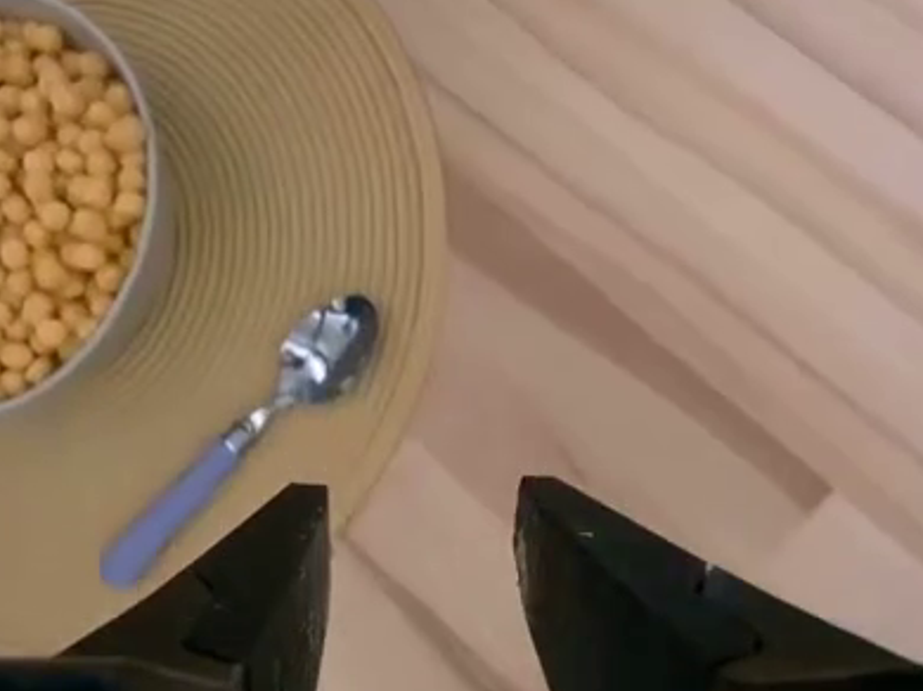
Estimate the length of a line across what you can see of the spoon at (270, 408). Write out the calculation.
Real size: about 16.7 cm
Edges: (102, 578), (373, 306)
Size in the image = sqrt((373 - 102)^2 + (578 - 306)^2) = 384 px
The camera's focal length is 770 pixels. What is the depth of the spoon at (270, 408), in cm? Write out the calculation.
Depth = focal length * real size / size in the image = 770 * 16.7 / 384 = 33.5 cm
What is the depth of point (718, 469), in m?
0.283
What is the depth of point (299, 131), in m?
0.332
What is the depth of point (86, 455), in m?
0.344
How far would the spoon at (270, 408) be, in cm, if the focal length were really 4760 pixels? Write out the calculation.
Depth = focal length * real size / size in the image = 4760 * 16.7 / 384 = 207.0 cm
